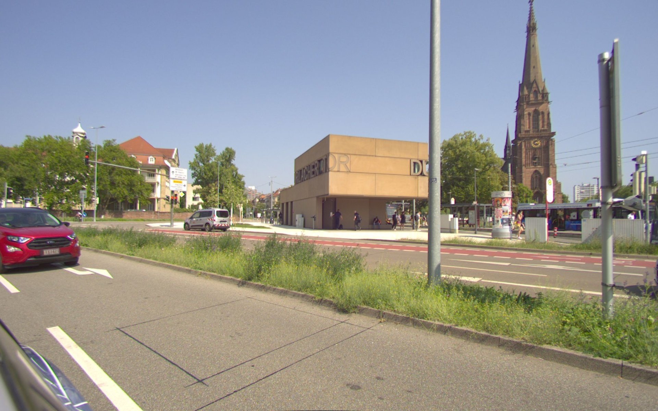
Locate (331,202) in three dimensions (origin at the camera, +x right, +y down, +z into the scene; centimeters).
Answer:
(69, -14, 2992)

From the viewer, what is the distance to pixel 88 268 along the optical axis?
30.5 ft

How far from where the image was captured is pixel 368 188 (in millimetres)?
27958

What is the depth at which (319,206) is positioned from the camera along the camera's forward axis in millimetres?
30438

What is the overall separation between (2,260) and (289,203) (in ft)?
110

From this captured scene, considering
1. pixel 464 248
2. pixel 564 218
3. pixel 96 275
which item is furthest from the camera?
pixel 564 218

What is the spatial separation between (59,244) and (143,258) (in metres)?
2.05

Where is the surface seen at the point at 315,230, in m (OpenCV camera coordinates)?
(-0.72, 2.23, 30.37)

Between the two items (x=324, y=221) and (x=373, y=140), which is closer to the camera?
(x=373, y=140)

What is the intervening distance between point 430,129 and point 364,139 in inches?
897

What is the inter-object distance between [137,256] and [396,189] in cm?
2196

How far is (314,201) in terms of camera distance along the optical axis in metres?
30.9

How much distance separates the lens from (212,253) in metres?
9.38

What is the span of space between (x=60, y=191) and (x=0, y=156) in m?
13.1

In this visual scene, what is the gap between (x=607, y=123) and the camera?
13.8 feet

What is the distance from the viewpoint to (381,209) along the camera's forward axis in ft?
107

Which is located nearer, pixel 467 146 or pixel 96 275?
pixel 96 275

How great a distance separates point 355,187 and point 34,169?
7126 cm

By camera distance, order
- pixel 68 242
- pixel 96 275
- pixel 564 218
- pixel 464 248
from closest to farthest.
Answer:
pixel 96 275 < pixel 68 242 < pixel 464 248 < pixel 564 218

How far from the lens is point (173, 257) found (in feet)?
30.1

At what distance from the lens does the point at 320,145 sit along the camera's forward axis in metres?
29.2

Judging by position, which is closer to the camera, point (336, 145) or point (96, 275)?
point (96, 275)

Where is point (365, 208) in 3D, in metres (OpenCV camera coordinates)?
(3.90, 0.35, 31.70)
